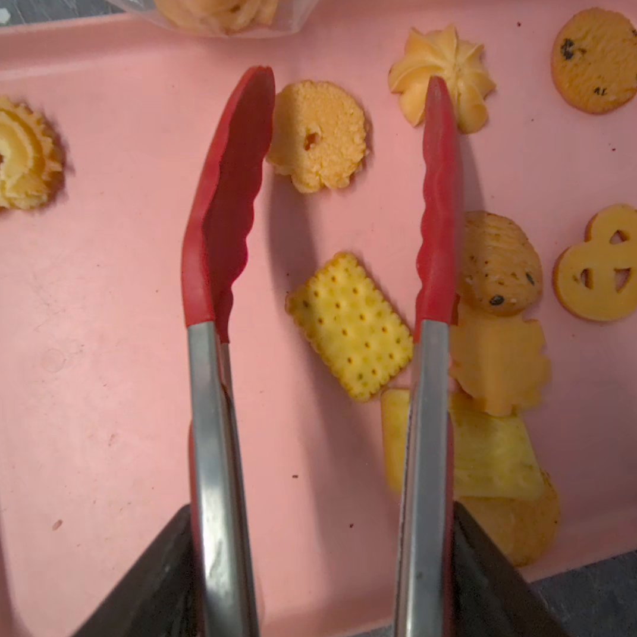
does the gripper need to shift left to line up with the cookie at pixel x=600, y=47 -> Nope.
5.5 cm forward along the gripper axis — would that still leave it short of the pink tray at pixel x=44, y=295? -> Yep.
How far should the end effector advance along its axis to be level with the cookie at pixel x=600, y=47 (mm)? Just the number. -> 136
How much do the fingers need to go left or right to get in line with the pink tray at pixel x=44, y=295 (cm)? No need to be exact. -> left by 10
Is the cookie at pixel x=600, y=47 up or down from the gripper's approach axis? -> up
